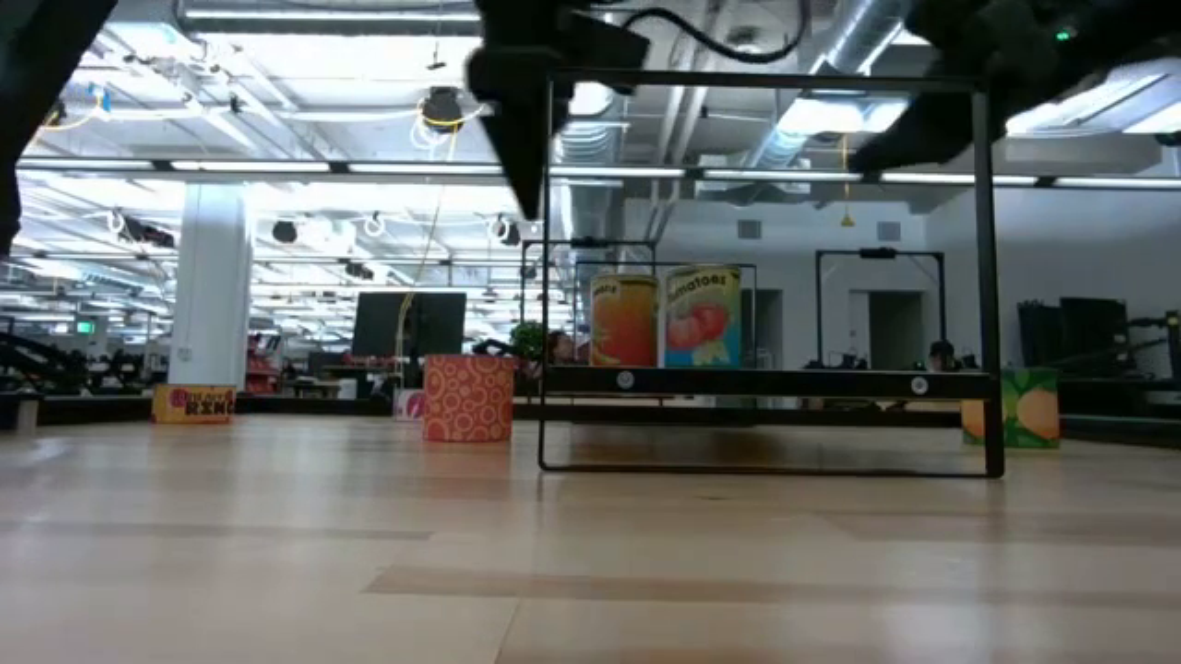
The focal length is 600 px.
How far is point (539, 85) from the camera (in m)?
0.32
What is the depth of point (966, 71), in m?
0.39
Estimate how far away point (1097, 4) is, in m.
0.36
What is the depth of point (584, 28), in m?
0.38
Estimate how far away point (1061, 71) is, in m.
0.32
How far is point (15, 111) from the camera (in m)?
0.38
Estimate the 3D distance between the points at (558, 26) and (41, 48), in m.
0.33
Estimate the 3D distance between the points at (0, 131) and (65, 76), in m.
0.05
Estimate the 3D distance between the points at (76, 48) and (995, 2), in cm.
56.2
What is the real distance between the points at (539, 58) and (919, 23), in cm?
28.8
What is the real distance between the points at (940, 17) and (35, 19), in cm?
57.4
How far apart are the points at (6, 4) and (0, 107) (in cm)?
6.2
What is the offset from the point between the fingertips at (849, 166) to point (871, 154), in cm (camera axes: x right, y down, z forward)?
0.9, -0.5, -1.4
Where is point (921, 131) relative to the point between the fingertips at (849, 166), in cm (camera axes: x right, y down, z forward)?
3.6, -1.6, -2.9
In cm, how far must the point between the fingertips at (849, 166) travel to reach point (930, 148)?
5.2
